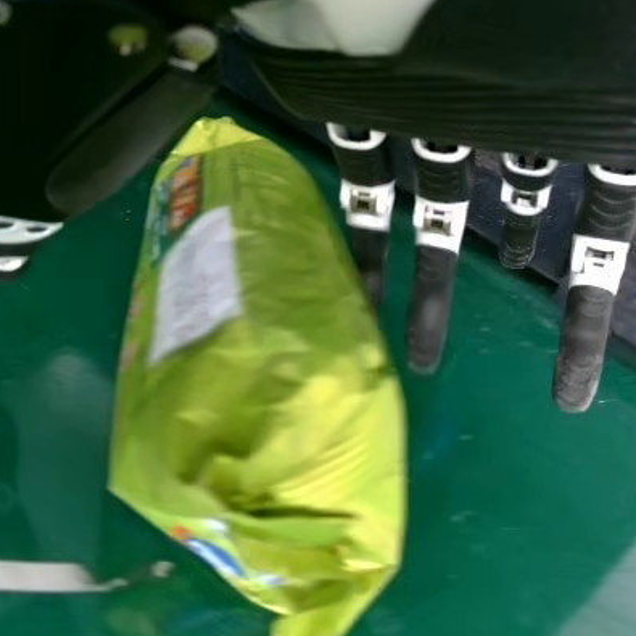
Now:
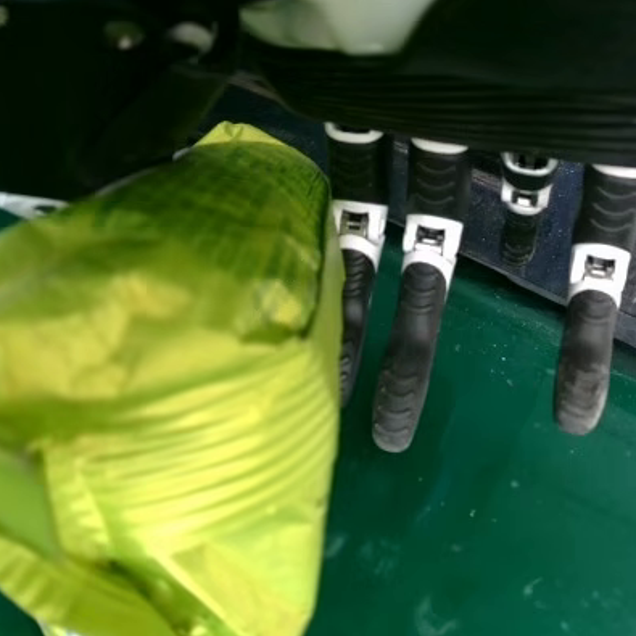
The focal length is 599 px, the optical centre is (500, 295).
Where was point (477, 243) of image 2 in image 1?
[480, 222]
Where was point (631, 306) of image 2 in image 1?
hidden
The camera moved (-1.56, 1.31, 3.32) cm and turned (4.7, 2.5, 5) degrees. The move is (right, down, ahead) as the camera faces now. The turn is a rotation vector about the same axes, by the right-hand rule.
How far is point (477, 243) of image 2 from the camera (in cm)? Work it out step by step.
In image 1: (480, 222)
Lens distortion: small
Without the rotation = (480, 222) rotated by (-4.7, -2.5, -5) degrees = (450, 274)
Disparity in y = 274 - 243 = 31 px
Pixels from centre = 274 - 295 = -21 px
Depth = (focal length * move down - pixels from centre * move ahead) / disparity = (599 * 1.31 - (-21) * 3.32) / 31 = (784.69 - (-69.72)) / 31 = 854.41 / 31 = 27.6 cm
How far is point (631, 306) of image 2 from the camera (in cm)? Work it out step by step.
In image 1: hidden, so can't triangulate
Depth ≈ 24.0 cm
